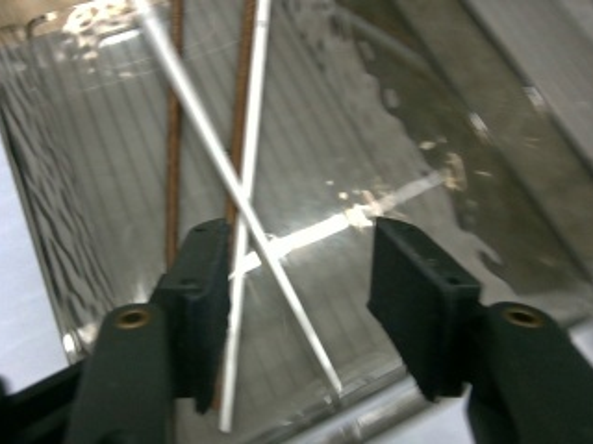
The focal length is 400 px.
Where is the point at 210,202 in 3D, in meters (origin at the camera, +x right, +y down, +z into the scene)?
(-0.044, -0.010, 0.200)

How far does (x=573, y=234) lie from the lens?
0.534ft

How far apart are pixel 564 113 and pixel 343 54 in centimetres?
13.8

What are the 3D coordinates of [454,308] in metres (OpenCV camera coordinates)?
(0.028, 0.015, 0.072)

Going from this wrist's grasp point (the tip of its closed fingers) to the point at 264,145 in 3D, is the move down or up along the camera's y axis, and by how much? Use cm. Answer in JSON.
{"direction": "up", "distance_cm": 4.9}

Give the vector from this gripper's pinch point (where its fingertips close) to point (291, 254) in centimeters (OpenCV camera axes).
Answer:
(-0.4, 0.8, 8.4)

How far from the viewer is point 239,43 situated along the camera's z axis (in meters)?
0.231

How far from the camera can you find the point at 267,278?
0.192 meters

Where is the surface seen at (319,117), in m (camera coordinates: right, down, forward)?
(0.012, -0.058, 0.225)

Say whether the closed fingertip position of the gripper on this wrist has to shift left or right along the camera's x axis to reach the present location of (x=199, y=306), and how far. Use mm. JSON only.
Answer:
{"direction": "left", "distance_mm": 19}

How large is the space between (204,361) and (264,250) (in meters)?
0.124

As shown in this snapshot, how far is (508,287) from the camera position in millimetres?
210

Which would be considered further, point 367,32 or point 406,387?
point 367,32

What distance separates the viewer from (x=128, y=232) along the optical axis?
189 mm

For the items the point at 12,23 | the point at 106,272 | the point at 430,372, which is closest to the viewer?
the point at 430,372

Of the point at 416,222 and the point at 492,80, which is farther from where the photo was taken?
the point at 416,222

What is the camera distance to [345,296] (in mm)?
195

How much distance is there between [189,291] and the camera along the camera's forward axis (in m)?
0.071

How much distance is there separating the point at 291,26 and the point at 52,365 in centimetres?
22.1

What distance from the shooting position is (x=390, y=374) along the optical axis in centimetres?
18.8

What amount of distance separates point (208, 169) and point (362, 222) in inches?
3.30

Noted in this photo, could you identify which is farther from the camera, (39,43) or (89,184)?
(39,43)

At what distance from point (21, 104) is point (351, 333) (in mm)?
169

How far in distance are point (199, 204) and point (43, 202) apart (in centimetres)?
8.0

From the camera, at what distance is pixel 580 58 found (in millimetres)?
269

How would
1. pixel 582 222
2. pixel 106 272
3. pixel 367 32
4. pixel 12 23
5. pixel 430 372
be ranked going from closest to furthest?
pixel 430 372 → pixel 582 222 → pixel 106 272 → pixel 12 23 → pixel 367 32

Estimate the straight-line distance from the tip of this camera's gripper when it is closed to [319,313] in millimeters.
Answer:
85
